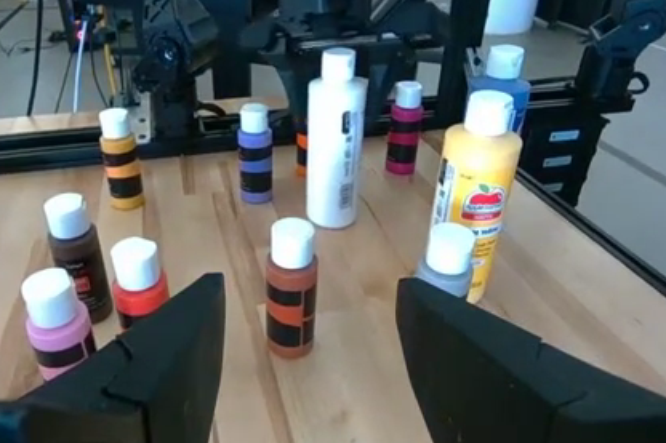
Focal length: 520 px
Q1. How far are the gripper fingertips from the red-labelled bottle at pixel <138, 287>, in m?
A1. 0.214 m

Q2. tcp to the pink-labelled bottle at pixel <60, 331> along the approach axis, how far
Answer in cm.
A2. 14.4 cm

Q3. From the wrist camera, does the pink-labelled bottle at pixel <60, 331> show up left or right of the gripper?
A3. left

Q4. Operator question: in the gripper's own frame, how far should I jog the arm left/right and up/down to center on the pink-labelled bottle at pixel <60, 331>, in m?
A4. 0.123 m left and 0.105 m down

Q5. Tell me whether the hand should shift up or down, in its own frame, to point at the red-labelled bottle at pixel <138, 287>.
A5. down

